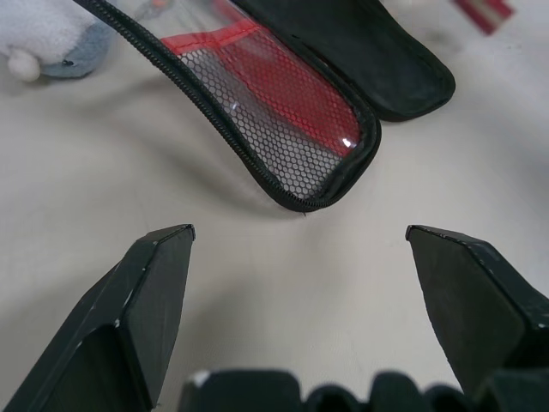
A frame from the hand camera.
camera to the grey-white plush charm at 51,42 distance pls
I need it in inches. 6.5 inches
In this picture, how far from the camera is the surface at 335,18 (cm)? 28.6 centimetres
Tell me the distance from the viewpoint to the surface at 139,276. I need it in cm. 6.6 centimetres
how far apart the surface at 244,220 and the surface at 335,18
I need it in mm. 215 millimetres
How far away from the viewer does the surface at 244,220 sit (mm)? 169 millimetres
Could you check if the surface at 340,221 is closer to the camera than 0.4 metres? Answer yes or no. yes
